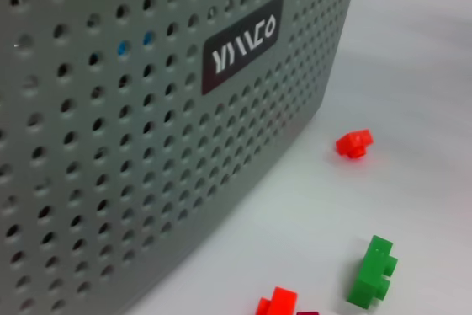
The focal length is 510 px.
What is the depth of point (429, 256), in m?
0.257
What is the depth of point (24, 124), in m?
0.126
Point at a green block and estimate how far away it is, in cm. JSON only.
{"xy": [369, 285], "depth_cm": 21.9}
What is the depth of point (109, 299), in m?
0.193
